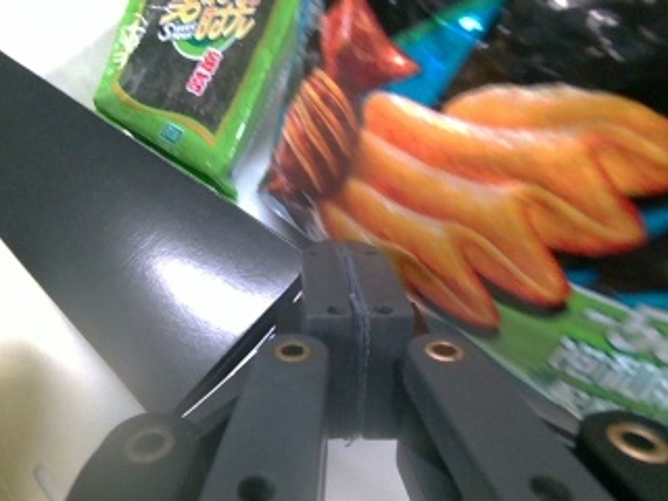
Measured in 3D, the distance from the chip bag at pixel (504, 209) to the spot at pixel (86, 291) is 3.8 inches.
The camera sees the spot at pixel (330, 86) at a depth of 4.2 inches.
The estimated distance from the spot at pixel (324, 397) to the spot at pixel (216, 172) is 5.5 inches.
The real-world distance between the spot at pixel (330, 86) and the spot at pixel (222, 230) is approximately 1.7 inches.
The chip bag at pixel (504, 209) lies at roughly 3.4 inches from the camera.
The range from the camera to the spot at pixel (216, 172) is 7.2 inches.
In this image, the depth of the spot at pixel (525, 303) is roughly 3.7 inches.
